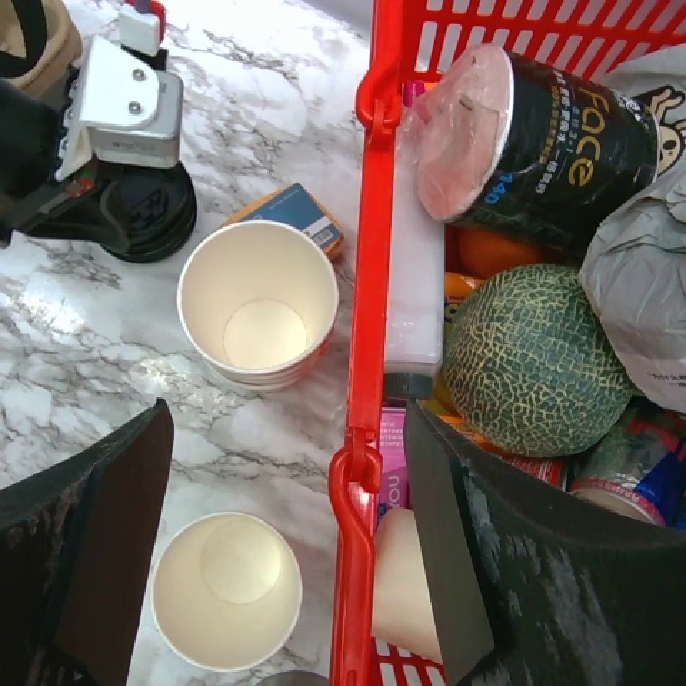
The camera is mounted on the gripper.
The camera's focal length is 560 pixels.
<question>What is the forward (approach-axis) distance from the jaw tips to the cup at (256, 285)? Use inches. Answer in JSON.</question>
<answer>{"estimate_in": 8.0}</answer>
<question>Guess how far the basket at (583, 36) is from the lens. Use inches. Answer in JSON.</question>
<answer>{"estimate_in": 14.0}</answer>
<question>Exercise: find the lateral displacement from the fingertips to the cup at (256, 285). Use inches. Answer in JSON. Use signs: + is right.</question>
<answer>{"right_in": -1.2}</answer>
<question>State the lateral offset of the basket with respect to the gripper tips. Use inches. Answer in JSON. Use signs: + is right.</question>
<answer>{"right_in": 7.3}</answer>
